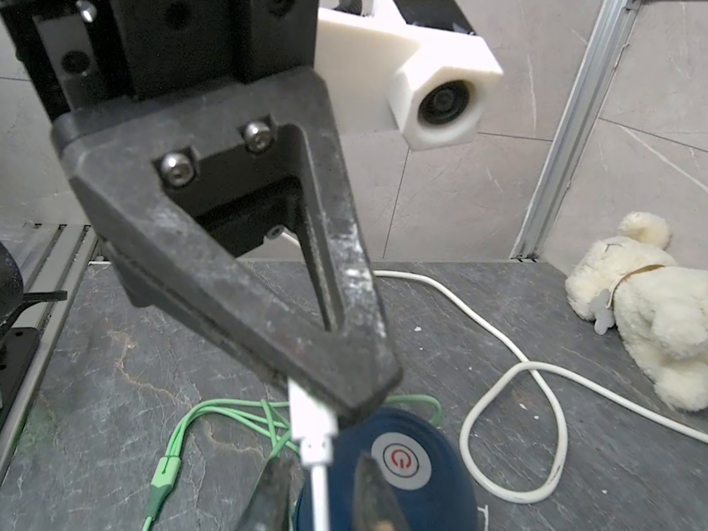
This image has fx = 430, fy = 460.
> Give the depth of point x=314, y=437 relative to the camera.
The depth is 8.8 cm.
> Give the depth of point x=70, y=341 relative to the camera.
The depth is 38.8 cm.
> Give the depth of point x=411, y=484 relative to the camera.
The depth is 21.0 cm.
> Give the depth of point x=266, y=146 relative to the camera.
The depth is 10.7 cm.
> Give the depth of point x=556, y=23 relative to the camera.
The depth is 64.4 cm.
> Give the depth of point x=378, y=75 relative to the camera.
The depth is 13.8 cm.
